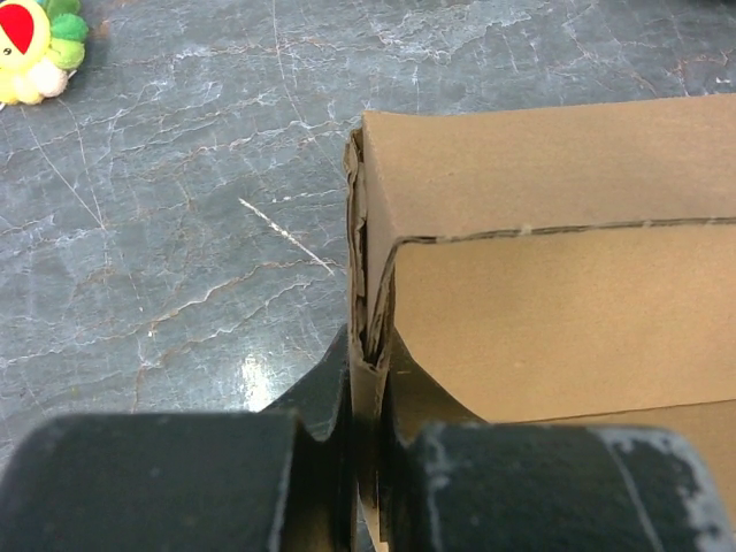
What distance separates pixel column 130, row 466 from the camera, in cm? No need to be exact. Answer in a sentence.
The camera is separated from pixel column 130, row 466 by 3 centimetres.
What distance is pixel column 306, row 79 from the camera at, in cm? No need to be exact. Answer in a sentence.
Seen from the camera, pixel column 306, row 79 lies at a depth of 27 centimetres.
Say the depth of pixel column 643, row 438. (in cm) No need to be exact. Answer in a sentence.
Pixel column 643, row 438 has a depth from the camera of 3 centimetres.
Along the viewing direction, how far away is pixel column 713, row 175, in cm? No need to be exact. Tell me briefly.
The depth at pixel column 713, row 175 is 9 centimetres.
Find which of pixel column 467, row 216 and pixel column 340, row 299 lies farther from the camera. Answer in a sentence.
Between pixel column 467, row 216 and pixel column 340, row 299, the greater distance from the camera belongs to pixel column 340, row 299.
